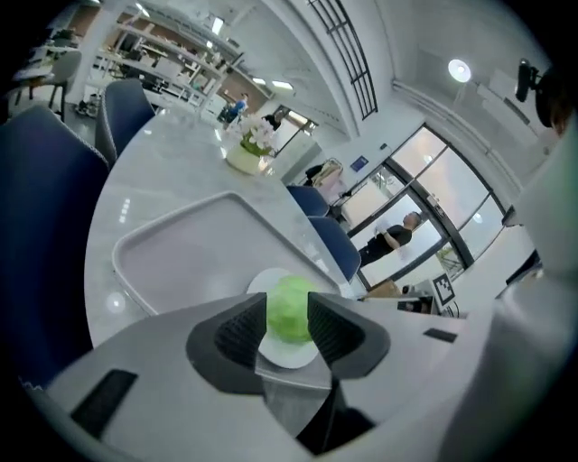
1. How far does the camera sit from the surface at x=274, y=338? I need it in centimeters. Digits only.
14.7
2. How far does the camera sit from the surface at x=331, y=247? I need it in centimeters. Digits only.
60.8
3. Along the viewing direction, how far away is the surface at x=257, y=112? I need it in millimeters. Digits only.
4781
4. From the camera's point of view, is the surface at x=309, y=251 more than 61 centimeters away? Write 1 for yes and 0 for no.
0
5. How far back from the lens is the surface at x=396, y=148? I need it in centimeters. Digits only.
273.6
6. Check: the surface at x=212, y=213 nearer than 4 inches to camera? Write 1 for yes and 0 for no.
0
